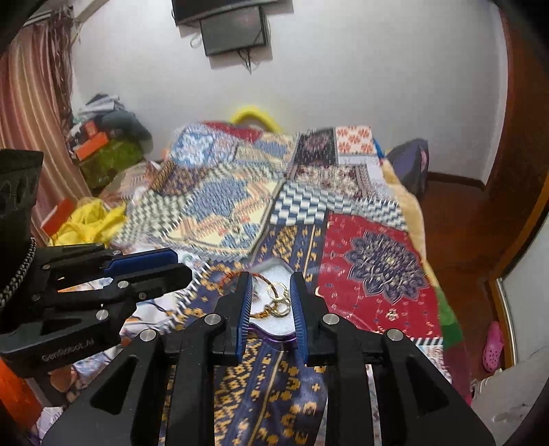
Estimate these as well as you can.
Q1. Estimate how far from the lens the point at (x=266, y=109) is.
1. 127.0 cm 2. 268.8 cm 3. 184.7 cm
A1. 1. 127.0 cm

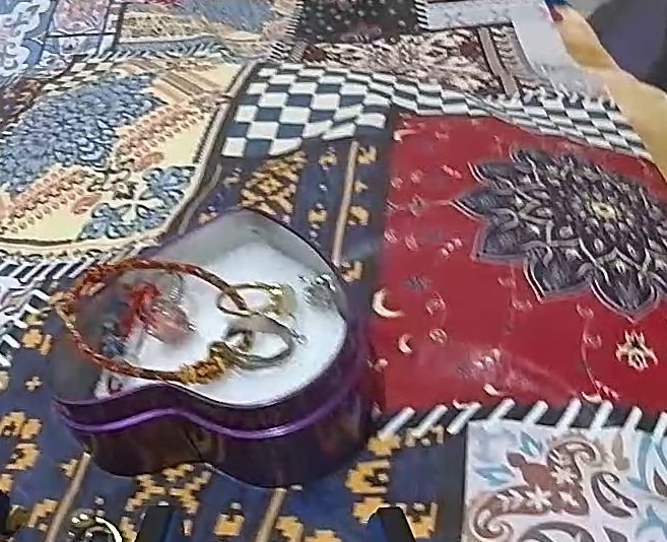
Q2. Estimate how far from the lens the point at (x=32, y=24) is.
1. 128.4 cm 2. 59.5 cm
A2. 2. 59.5 cm

